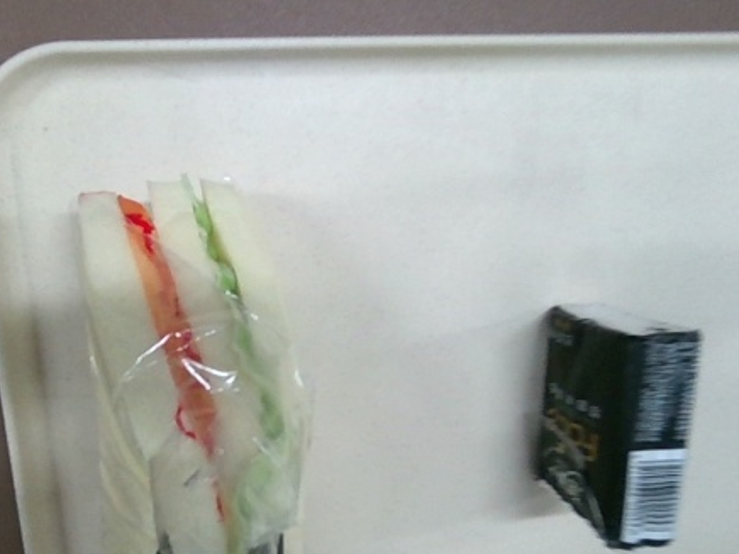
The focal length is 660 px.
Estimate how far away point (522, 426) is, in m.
0.26
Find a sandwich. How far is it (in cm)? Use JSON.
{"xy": [197, 373], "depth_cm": 14.6}
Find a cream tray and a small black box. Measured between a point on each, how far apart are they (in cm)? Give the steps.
Cream tray: at (441, 185), depth ~ 23.5 cm
Small black box: at (616, 422), depth ~ 21.9 cm
Difference in the image plane ~ 9.9 cm
Depth difference = 23.5 - 21.9 = 1.6 cm
Total distance = sqrt(difference in the image plane**2 + depth difference**2) = sqrt(9.9**2 + 1.6**2) = 10.0 cm
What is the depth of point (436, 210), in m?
0.24
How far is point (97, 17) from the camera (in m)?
0.21
